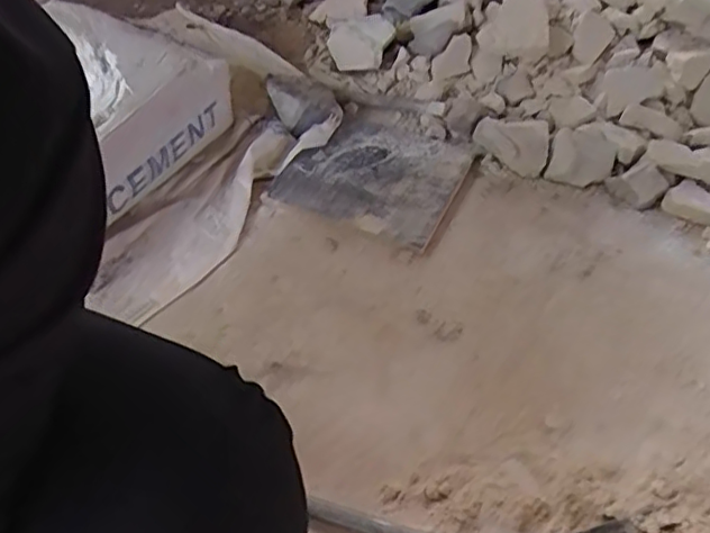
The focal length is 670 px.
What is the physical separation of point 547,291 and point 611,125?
0.359m

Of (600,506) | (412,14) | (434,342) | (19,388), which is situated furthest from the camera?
(412,14)

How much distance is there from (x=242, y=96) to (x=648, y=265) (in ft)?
2.200

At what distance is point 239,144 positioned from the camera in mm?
1049

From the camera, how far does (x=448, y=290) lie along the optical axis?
874mm

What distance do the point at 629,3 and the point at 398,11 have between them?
401 millimetres

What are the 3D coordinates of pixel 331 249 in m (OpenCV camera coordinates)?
(-0.031, -0.024, 0.914)

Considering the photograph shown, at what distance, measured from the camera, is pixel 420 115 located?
1.074 meters

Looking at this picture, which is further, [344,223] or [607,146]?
[607,146]

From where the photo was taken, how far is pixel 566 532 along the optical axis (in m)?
0.659

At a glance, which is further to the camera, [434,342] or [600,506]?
[434,342]

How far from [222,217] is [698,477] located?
658 mm

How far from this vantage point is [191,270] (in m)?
0.875

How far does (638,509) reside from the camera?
0.668 m

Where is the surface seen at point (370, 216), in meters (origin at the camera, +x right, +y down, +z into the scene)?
(0.021, -0.070, 0.937)

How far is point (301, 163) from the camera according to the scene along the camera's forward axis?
39.69 inches

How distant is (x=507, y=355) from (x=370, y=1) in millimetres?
730

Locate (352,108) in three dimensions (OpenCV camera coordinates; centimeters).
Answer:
(-0.5, -25.4, 108.0)

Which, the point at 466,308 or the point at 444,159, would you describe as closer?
the point at 466,308

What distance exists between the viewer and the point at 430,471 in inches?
27.66

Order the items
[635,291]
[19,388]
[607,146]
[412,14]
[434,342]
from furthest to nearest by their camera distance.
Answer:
[412,14], [607,146], [635,291], [434,342], [19,388]

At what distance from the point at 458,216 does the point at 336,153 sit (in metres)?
0.208

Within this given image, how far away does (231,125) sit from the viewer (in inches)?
42.36
